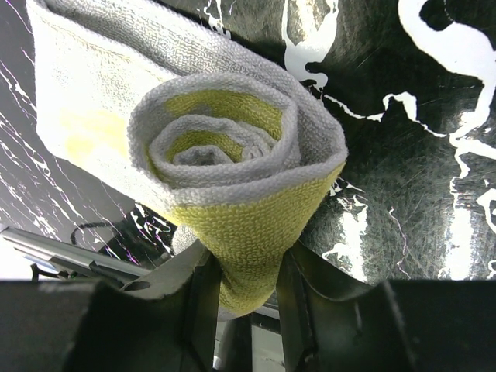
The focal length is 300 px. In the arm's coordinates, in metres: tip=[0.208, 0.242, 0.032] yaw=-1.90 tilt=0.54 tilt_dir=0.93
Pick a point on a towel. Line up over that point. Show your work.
Towel: pixel (187, 122)
Spot straight below the gripper: (269, 200)
Error right in the picture ≈ -0.017 m
Error up in the picture ≈ 0.060 m
Picture right, in the arm's axes = (cos(yaw), sin(yaw)) = (cos(-1.90), sin(-1.90)) = (-0.323, -0.946)
Picture up, in the arm's axes = (-sin(yaw), cos(yaw)) = (0.946, -0.323)
Move = error right · picture right + error up · picture up = -0.017 · (-0.323, -0.946) + 0.060 · (0.946, -0.323) = (0.062, -0.003) m
Goal = tip + move = (0.208, 0.242) + (0.062, -0.003) = (0.270, 0.239) m
Distance to move = √(0.062² + (-0.003)²) = 0.062 m
Lined up already (within 0.02 m)? 0.062 ≥ 0.02, so no
